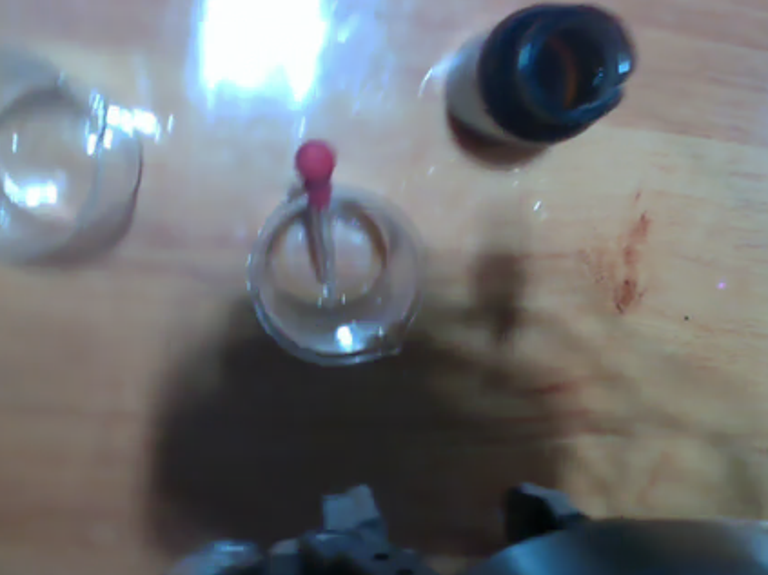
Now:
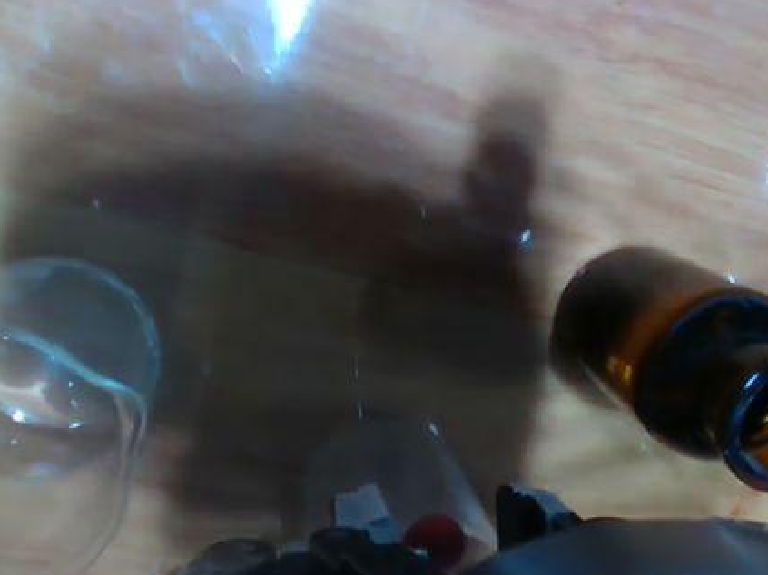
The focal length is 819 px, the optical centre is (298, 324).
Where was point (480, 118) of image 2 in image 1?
out of view
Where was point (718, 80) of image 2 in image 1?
out of view
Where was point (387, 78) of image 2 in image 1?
out of view
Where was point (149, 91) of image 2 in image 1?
out of view
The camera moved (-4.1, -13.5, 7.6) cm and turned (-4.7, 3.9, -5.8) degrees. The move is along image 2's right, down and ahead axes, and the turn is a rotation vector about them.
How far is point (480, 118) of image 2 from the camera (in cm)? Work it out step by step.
In image 1: out of view, so can't triangulate
Estimated depth ≈ 29.3 cm
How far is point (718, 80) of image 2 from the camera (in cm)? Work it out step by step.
In image 1: out of view, so can't triangulate
Estimated depth ≈ 29.4 cm
